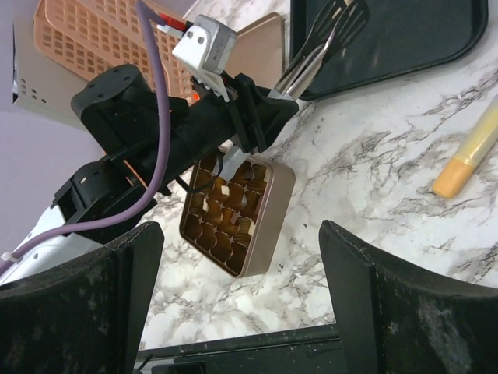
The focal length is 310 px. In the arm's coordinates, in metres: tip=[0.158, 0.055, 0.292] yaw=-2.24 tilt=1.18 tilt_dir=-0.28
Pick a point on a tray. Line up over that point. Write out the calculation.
Tray: pixel (410, 35)
Going straight down, the gripper lands at: (416, 231)
Gap right in the picture ≈ 0.018 m
Gap up in the picture ≈ 0.236 m
Picture right, in the arm's axes = (cos(yaw), sin(yaw)) = (cos(-2.24), sin(-2.24)) = (-0.620, -0.784)
Picture up, in the arm's axes = (-sin(yaw), cos(yaw)) = (0.784, -0.620)
Move = gap right × picture right + gap up × picture up = 0.018 × (-0.620, -0.784) + 0.236 × (0.784, -0.620) = (0.174, -0.160) m
Goal = tip + move = (0.158, 0.055) + (0.174, -0.160) = (0.332, -0.105) m
Distance to move = √(0.174² + (-0.160)²) = 0.236 m
Already lined up (within 0.02 m)? 0.236 ≥ 0.02, so no
